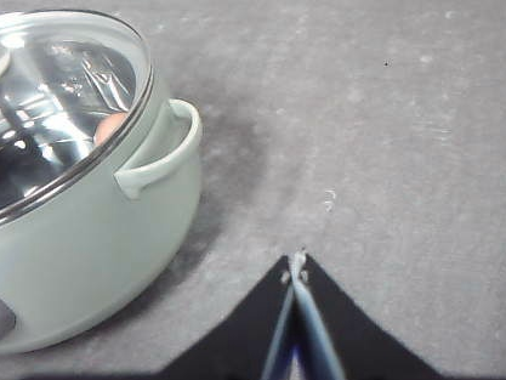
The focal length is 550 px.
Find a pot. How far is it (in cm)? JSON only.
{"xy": [81, 251], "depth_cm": 32.7}
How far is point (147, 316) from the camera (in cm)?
39.5
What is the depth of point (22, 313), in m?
0.319
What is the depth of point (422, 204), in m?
0.428
